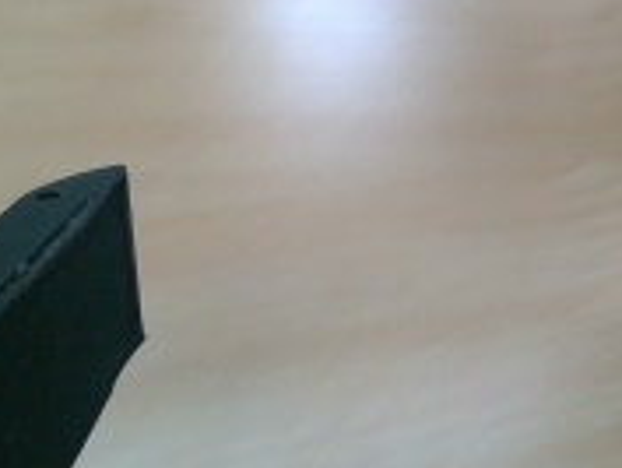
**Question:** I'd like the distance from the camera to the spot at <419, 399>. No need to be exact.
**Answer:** around 8 inches

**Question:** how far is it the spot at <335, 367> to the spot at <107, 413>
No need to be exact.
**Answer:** around 2 inches

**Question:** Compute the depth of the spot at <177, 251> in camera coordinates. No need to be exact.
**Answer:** around 9 inches

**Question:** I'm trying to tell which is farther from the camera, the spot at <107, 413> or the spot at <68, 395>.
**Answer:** the spot at <107, 413>

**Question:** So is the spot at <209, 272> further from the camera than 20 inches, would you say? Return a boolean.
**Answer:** false

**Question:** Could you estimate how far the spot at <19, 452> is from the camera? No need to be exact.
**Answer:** around 3 inches

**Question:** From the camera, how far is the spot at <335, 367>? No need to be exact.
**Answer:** around 8 inches

